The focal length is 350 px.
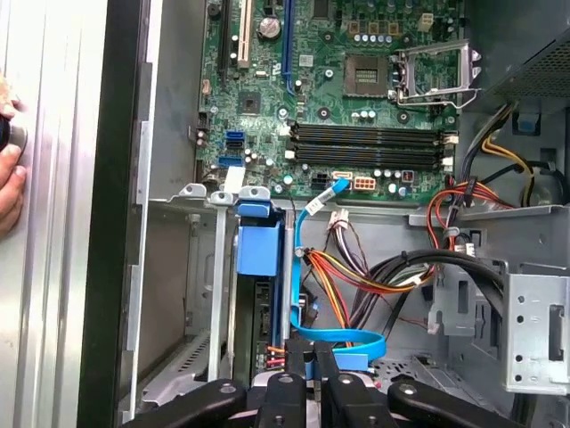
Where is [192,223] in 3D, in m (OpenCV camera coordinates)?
(-0.091, 0.004, 0.348)

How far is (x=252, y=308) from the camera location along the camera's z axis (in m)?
0.194

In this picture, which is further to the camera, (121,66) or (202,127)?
(202,127)

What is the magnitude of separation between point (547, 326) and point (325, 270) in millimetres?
145

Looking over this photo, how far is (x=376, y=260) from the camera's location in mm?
337

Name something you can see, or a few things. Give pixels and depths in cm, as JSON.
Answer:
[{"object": "disk", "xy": [260, 294], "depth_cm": 19.4}]

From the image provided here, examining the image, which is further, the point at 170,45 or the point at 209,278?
the point at 209,278

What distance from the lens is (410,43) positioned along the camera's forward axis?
1.088ft

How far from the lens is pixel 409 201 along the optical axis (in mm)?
328

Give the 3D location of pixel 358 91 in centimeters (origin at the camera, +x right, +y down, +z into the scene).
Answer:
(6.9, -12.0, 33.1)

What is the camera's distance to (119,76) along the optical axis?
0.181 metres

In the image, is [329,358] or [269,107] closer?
[329,358]

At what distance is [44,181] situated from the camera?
1.190 feet

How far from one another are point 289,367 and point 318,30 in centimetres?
31.6

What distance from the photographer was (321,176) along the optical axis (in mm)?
322

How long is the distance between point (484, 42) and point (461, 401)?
30.9cm

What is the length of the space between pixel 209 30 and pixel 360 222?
23.7 cm

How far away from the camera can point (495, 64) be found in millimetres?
281
